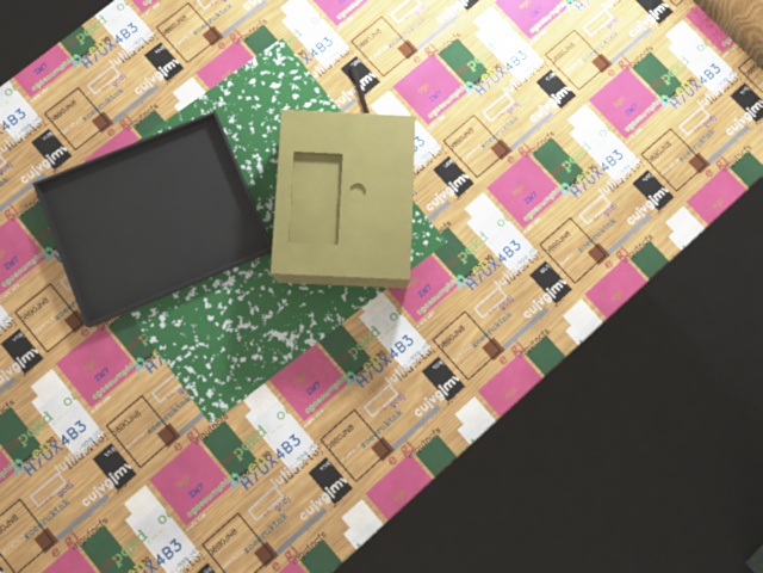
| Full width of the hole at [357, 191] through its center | 2 centimetres |
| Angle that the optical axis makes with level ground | 81 degrees |
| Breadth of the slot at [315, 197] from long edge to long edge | 5 centimetres |
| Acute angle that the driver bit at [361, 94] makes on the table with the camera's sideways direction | 73 degrees |
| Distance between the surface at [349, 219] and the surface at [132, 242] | 26 centimetres |
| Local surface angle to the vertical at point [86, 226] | 90 degrees |
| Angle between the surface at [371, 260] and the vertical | 90 degrees |
